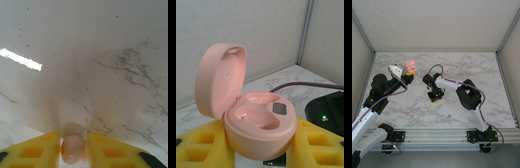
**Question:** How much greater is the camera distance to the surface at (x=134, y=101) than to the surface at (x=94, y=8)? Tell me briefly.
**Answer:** Close to 0.9 inches.

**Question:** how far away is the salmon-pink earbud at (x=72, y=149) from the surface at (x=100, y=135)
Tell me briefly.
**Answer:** It comes to 0.8 inches.

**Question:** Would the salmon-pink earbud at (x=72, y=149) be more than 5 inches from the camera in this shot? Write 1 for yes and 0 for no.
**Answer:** 0

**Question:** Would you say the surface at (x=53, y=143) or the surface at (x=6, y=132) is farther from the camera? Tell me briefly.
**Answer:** The surface at (x=6, y=132) is farther.

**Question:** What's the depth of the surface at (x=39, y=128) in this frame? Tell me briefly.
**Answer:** The depth is 3.6 inches.

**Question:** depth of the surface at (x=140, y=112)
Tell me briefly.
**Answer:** 3.2 inches.

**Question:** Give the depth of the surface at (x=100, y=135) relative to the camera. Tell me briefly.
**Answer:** The camera is 3.3 inches from the surface at (x=100, y=135).

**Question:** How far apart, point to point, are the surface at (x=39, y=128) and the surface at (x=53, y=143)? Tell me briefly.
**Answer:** I get 1.0 inches.

